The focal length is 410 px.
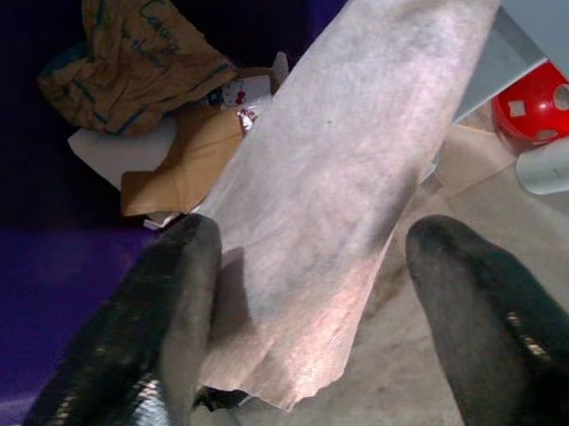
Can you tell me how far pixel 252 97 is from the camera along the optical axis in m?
0.346

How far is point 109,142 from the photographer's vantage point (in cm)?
35.2

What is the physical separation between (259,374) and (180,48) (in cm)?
28.6

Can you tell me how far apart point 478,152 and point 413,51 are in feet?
2.216

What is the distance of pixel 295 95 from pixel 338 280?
5.5 centimetres

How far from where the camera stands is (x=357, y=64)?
0.351ft

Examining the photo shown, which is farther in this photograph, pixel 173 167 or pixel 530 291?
pixel 173 167

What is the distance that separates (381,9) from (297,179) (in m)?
0.051

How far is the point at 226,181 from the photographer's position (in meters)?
0.130

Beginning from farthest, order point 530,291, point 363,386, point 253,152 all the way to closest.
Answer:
point 363,386, point 253,152, point 530,291

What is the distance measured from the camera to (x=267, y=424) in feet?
2.110

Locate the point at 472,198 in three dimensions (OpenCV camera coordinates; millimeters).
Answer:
(319, -24, 694)

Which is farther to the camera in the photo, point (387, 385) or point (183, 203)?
point (387, 385)

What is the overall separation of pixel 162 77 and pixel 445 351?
304 mm

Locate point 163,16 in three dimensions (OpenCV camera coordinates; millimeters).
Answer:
(-93, -151, 305)

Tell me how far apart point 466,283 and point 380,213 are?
29 millimetres

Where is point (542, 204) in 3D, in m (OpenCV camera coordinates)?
(0.437, -0.014, 0.692)

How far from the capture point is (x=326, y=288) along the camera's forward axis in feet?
0.316

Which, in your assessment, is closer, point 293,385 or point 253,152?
point 293,385

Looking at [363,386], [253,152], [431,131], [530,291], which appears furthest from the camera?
[363,386]

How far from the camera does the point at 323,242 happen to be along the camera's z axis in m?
0.097

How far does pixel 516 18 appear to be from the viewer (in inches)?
9.19

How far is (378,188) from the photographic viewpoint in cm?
9.7
